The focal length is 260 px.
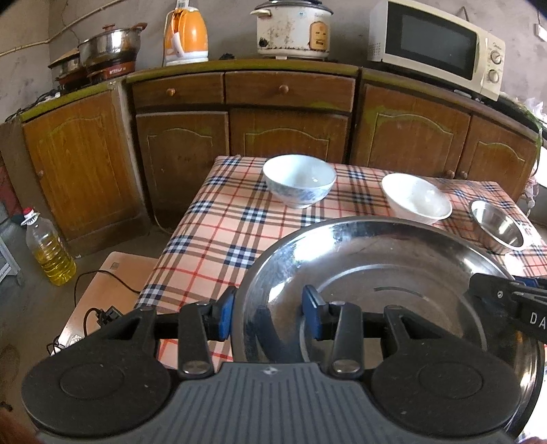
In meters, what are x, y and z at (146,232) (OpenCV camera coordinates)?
(-0.574, -0.004, 1.065)

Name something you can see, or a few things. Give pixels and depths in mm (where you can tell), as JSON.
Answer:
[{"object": "big shallow steel plate", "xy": [376, 266], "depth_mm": 190}, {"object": "blue-patterned bowl", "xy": [299, 179], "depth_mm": 489}, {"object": "small steel bowl", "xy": [497, 227]}, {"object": "oil bottle", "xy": [51, 253]}, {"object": "white bowl", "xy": [415, 198], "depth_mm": 477}, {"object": "low wooden board", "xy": [109, 290], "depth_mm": 448}]

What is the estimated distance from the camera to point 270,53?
718 millimetres

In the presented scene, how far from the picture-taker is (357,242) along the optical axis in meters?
0.20

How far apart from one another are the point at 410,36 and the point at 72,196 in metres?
1.31

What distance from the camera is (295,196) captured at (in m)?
0.41

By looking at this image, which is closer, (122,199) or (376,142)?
(376,142)

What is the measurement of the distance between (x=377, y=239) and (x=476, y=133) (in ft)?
2.50

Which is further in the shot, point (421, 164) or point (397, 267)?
point (421, 164)

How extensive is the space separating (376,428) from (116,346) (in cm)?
7.2

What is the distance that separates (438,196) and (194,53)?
87.7cm

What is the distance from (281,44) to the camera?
0.68 m

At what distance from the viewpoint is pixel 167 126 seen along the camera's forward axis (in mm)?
778

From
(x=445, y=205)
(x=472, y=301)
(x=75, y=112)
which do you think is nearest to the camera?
(x=472, y=301)

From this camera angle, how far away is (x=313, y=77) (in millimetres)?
597

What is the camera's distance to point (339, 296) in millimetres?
174

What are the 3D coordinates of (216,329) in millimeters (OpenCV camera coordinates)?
(-23, 40, 99)

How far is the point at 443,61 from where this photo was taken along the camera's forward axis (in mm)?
529
